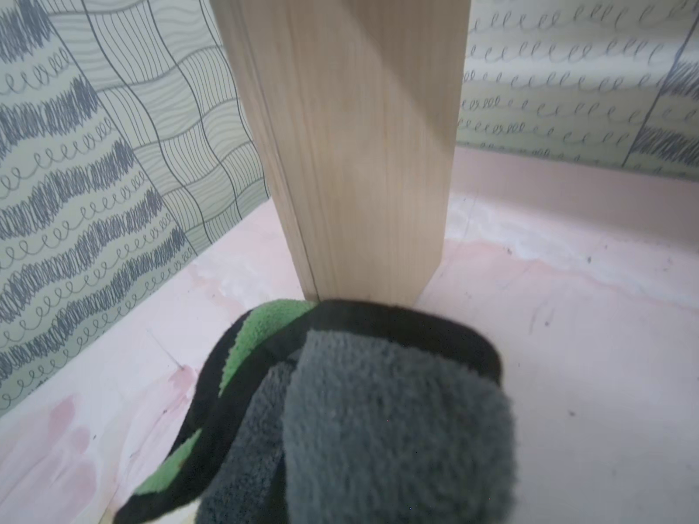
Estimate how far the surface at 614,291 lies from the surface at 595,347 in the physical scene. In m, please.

0.053

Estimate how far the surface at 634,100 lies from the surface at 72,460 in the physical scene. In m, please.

0.598

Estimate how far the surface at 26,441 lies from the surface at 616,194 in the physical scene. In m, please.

0.564

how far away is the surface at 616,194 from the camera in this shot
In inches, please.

12.1

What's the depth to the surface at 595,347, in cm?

21.4

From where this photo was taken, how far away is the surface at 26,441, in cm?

21.7

